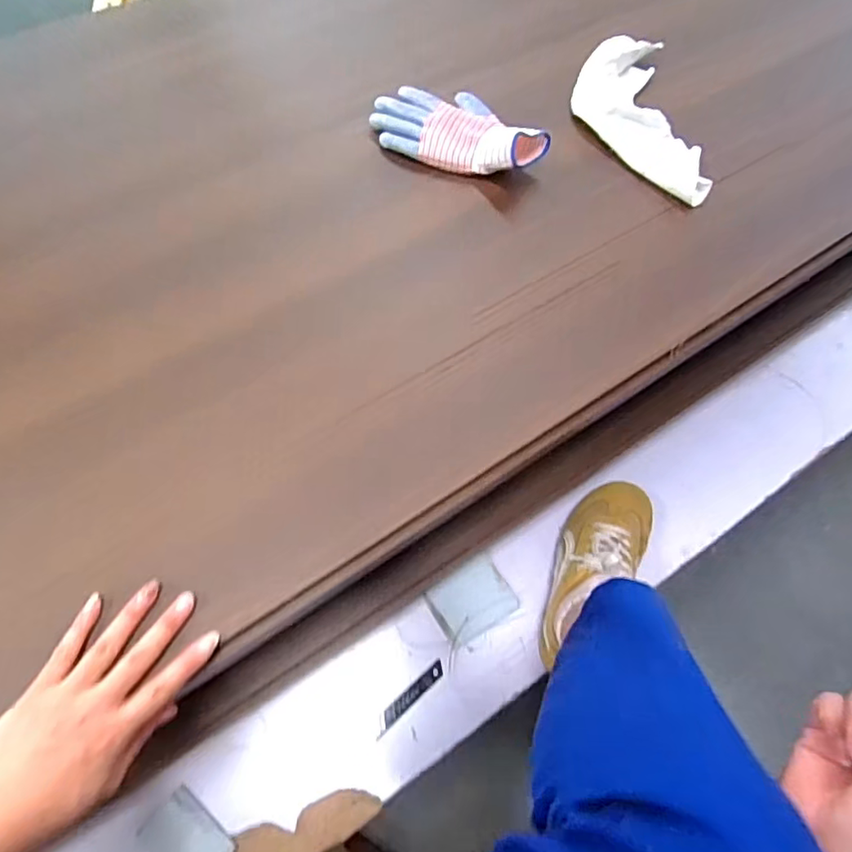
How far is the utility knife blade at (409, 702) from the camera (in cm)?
61.7
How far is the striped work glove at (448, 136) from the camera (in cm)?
62.6
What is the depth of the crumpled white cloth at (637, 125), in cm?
65.8
